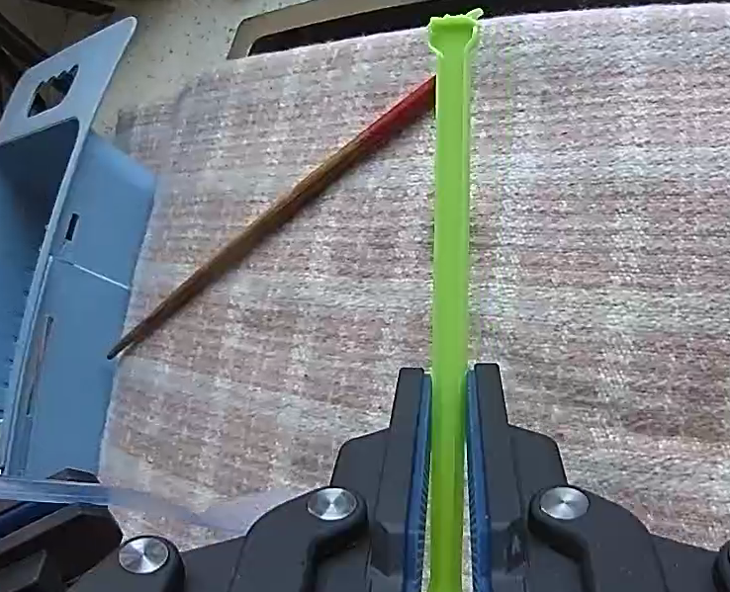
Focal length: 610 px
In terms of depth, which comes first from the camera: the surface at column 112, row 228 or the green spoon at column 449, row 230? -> The green spoon at column 449, row 230
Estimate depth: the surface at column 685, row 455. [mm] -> About 153 mm
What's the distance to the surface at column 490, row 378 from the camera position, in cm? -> About 11.4 cm
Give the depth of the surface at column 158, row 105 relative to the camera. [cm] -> About 37.2 cm
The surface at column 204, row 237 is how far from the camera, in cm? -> About 28.4 cm
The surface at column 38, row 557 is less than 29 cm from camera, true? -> Yes
